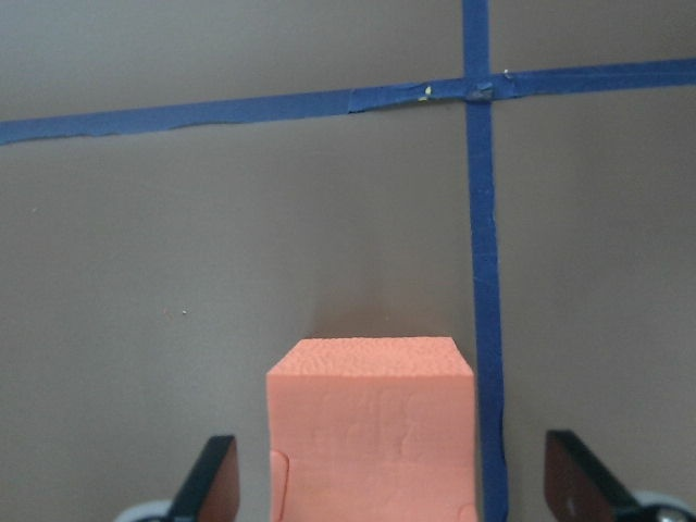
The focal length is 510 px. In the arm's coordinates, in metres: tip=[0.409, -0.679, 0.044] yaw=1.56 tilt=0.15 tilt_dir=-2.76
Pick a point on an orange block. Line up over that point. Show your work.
Orange block: pixel (373, 415)
Going straight down, the gripper lands at: (387, 444)
Gap right in the picture ≈ -0.003 m
Gap up in the picture ≈ 0.014 m
Picture right, in the arm's axes = (cos(yaw), sin(yaw)) = (cos(1.56), sin(1.56)) = (0.011, 1.000)
Picture up, in the arm's axes = (-sin(yaw), cos(yaw)) = (-1.000, 0.011)
Move = gap right · picture right + gap up · picture up = -0.003 · (0.011, 1.000) + 0.014 · (-1.000, 0.011) = (-0.014, -0.003) m
Target = tip + move = (0.409, -0.679) + (-0.014, -0.003) = (0.395, -0.682) m
Distance to move = √((-0.014)² + (-0.003)²) = 0.014 m
Lined up already (within 0.02 m)? 0.014 < 0.02, so yes
